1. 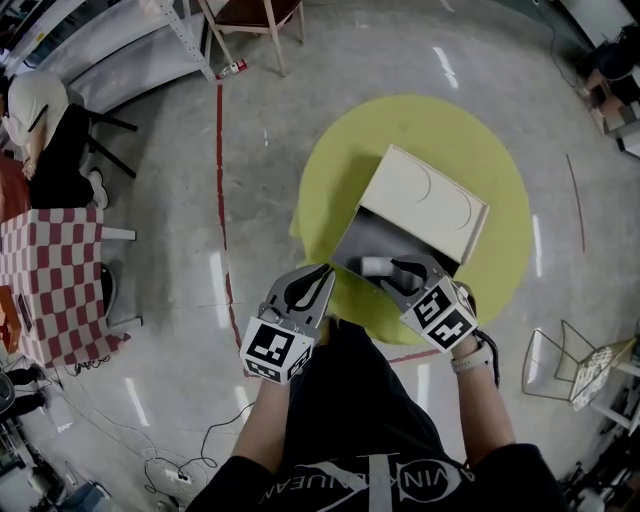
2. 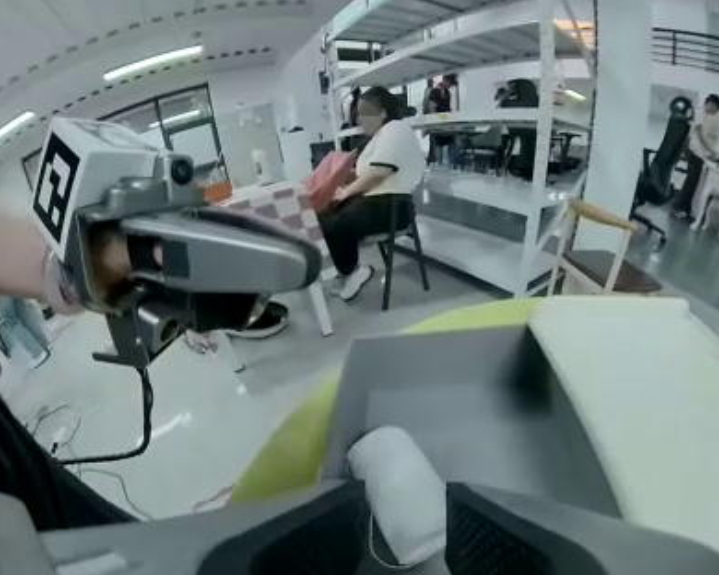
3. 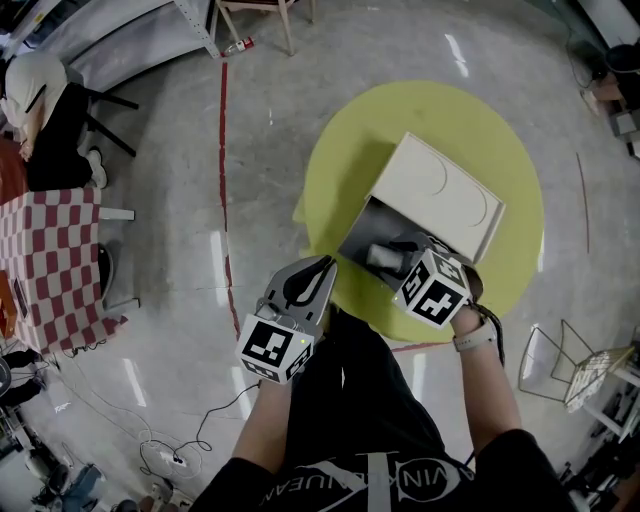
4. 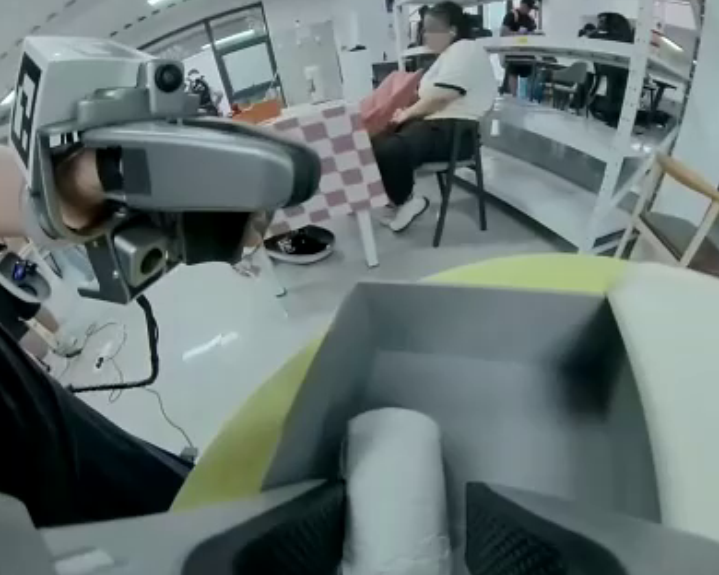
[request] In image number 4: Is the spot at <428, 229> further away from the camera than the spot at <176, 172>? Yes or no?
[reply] yes
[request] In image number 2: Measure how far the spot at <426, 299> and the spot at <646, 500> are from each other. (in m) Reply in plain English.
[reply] Approximately 1.65 m.
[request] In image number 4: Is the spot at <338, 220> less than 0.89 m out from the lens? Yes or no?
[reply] no
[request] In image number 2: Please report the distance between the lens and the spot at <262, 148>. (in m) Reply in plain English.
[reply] About 4.69 m.
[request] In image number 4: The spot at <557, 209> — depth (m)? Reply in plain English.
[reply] Roughly 1.30 m from the viewpoint.
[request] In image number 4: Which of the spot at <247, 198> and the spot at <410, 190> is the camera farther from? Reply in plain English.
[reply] The farther one is the spot at <410, 190>.
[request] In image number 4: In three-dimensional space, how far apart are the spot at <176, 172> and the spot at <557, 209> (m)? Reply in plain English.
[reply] Estimated: 1.69 m.
